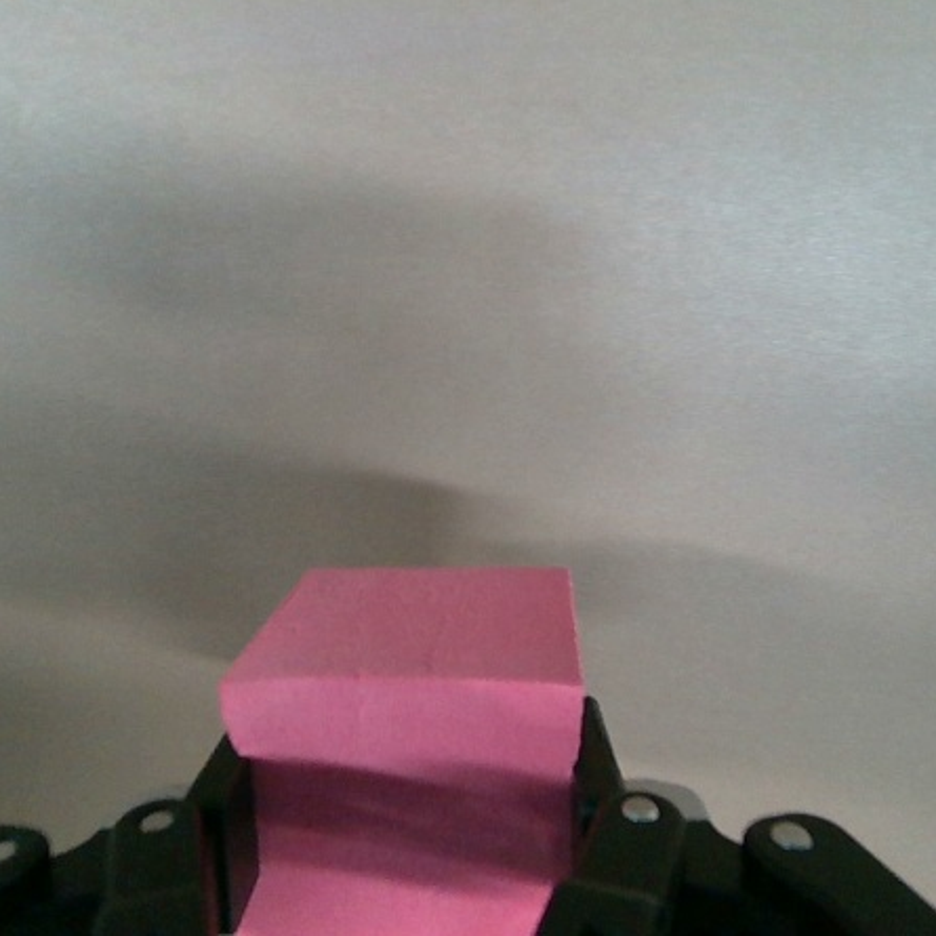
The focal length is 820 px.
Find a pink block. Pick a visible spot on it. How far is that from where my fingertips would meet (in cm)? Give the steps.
Where the fingertips would meet: at (420, 731), depth ≈ 16.4 cm
Pink block: at (400, 705), depth ≈ 12.7 cm
Forward = object depth - fingertip depth = 12.7 - 16.4 = -3.7 cm
Right of the fingertips ≈ -0.1 cm
Down from the fingertips ≈ -1.7 cm
Total distance = √(forward² + right² + down²) = √((-3.7)² + (-0.1)² + (-1.7)²) = 4.1 cm
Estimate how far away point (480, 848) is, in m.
0.131
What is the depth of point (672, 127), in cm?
21.2
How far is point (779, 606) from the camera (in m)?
0.240
